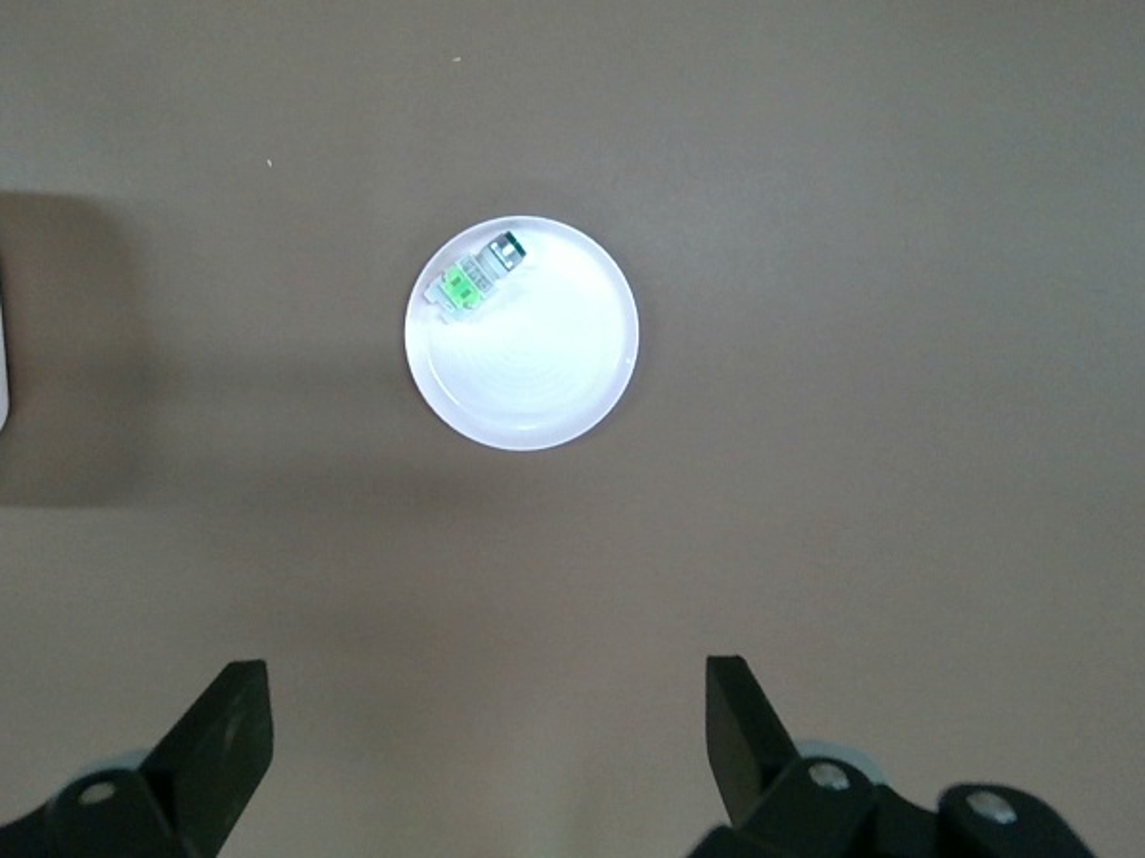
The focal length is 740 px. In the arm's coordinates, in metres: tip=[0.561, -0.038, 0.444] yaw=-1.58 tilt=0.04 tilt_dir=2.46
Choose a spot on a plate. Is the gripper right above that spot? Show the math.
Plate: pixel (522, 375)
Going straight down, the gripper lands at: (530, 397)
Error right in the image ≈ -0.007 m
Error up in the image ≈ 0.018 m
Image right, in the arm's axes = (cos(yaw), sin(yaw)) = (cos(-1.58), sin(-1.58)) = (-0.009, -1.000)
Image up, in the arm's axes = (-sin(yaw), cos(yaw)) = (1.000, -0.009)
Move = error right · image right + error up · image up = -0.007 · (-0.009, -1.000) + 0.018 · (1.000, -0.009) = (0.018, 0.007) m
Goal = tip + move = (0.561, -0.038) + (0.018, 0.007) = (0.579, -0.031) m
Length of the move = √(0.018² + 0.007²) = 0.019 m
Lined up (within 0.02 m)? 0.019 < 0.02, so yes
